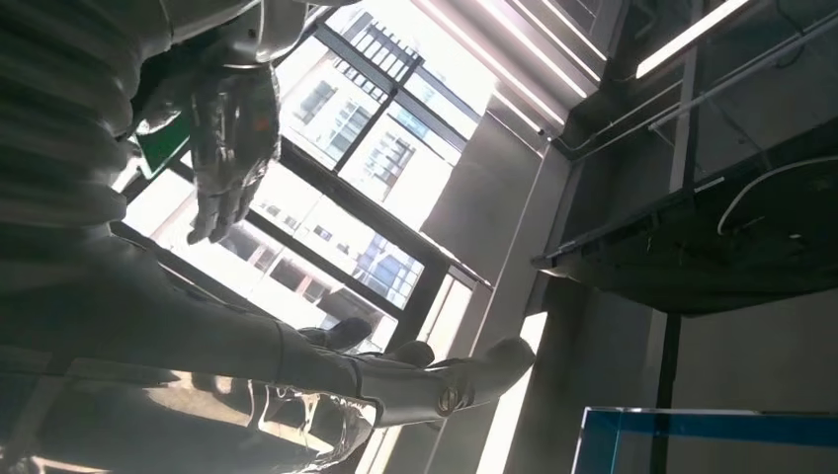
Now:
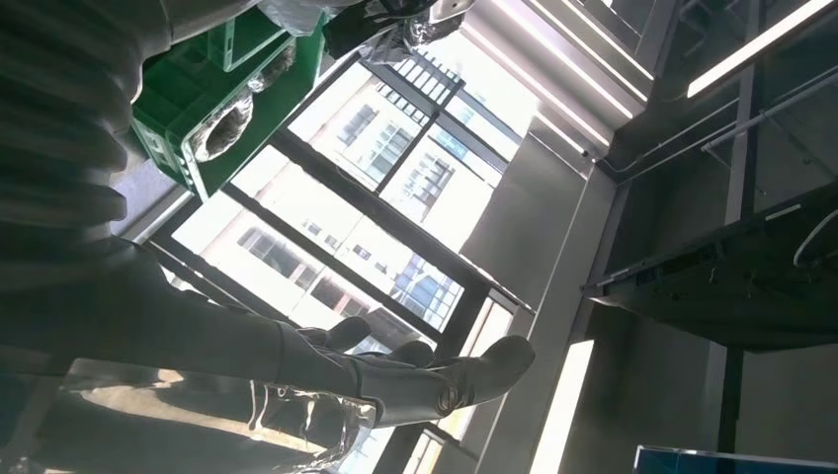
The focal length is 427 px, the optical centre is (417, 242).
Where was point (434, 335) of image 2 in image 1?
[396, 313]
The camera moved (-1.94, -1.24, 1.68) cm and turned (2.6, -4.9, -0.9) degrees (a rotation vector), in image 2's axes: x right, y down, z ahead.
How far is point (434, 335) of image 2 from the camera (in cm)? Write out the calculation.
Same point in image 1: (396, 313)
Lens distortion: small
Without the rotation = (396, 313) rotated by (-2.6, 4.9, 0.9) degrees = (431, 333)
Parallax in x = 431 − 434 = -3 px, too small to triangulate
Depth ≈ 318.3 cm
